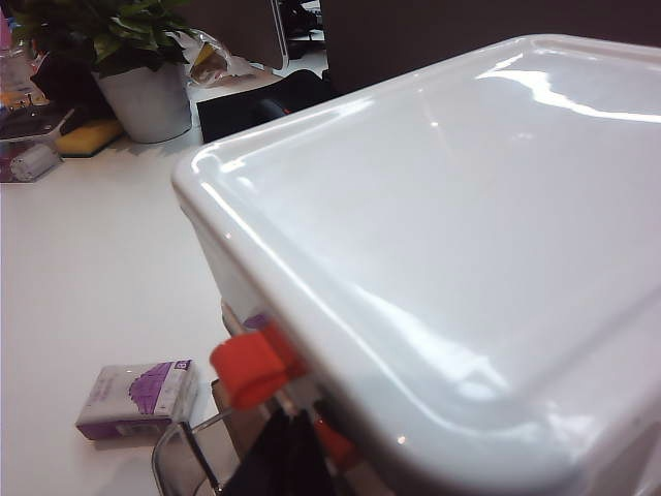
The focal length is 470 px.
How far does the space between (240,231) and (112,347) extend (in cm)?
39.2

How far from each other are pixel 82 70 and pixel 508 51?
3.140 feet

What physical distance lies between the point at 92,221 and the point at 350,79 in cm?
50.1

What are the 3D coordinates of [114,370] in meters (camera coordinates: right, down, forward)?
(-0.175, 0.098, 0.372)

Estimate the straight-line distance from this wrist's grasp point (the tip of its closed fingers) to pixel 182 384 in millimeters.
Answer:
287

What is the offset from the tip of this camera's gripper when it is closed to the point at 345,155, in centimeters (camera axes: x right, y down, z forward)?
(1.2, -6.4, 4.2)

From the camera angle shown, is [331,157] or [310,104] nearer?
[331,157]

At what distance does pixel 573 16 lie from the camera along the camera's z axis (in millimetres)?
461

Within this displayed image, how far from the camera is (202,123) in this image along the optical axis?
2.813 feet

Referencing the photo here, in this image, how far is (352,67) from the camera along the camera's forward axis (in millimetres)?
841

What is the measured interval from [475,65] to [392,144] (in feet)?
0.199

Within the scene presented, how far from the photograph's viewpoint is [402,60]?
0.716 metres

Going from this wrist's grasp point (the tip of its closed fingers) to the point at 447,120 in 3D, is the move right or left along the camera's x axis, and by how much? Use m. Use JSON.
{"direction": "right", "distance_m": 0.044}

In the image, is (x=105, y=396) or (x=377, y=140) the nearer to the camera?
(x=377, y=140)

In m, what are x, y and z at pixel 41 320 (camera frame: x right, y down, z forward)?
(-0.306, 0.077, 0.490)

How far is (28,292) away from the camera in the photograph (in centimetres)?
53.4

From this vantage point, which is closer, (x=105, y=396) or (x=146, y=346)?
(x=105, y=396)

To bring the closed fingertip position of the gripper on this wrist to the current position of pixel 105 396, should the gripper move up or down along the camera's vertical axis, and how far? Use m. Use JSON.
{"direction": "down", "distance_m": 0.075}

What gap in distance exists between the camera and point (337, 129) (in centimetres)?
14.7

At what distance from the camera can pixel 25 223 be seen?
0.674 m

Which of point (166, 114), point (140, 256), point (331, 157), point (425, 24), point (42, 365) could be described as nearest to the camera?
point (331, 157)

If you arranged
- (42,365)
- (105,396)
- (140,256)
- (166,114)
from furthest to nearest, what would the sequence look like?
(166,114) → (140,256) → (42,365) → (105,396)

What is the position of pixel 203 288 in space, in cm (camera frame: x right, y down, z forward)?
(-14.0, 4.5, 49.5)

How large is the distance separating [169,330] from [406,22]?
52.3 centimetres

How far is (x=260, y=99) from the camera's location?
2.975 ft

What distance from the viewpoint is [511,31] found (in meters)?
0.529

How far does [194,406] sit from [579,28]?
0.496 metres
